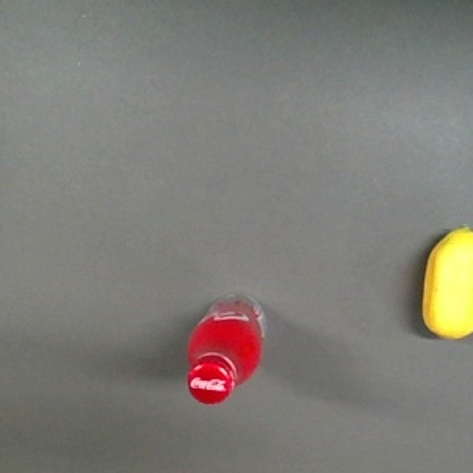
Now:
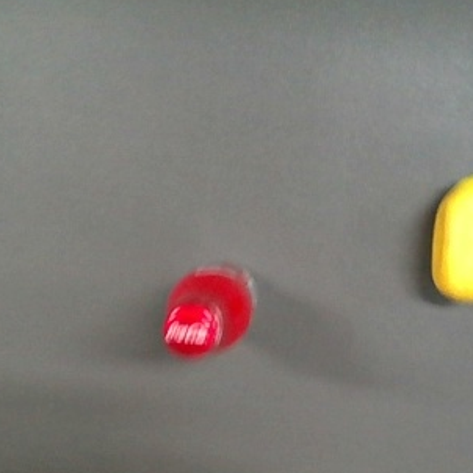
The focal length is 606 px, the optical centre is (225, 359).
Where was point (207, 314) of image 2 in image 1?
[224, 371]
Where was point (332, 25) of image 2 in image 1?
[340, 87]
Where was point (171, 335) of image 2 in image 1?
[194, 385]
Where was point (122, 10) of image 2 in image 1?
[150, 67]
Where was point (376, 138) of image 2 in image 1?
[377, 189]
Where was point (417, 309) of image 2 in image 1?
[409, 341]
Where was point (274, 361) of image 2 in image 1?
[280, 383]
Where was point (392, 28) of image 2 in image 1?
[394, 91]
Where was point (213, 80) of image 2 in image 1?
[231, 133]
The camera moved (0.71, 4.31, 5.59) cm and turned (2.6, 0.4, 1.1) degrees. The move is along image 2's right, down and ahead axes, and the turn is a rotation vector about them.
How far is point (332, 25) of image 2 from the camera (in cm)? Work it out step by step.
In image 1: (340, 87)
Lens distortion: small
With the camera's turn undone = (340, 87) rotated by (-2.6, -0.4, -1.1) degrees = (329, 118)
Disparity in y = 118 - 25 = 93 px
Pixels from centre = 118 - 359 = -241 px
Depth = (focal length * move down - pixels from centre * move ahead) / disparity = (606 * 4.31 - (-241) * 5.59) / 93 = (2611.86 - (-1347.19)) / 93 = 3959.05 / 93 = 42.6 cm
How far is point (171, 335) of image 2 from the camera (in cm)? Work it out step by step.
In image 1: (194, 385)
Lens distortion: small
With the camera's turn undone = (194, 385) rotated by (-2.6, -0.4, -1.1) degrees = (190, 413)
Disparity in y = 413 - 335 = 78 px
Pixels from centre = 413 - 359 = 54 px
Depth = (focal length * move down - pixels from centre * move ahead) / disparity = (606 * 4.31 - 54 * 5.59) / 78 = (2611.86 - 301.86) / 78 = 2310 / 78 = 29.6 cm
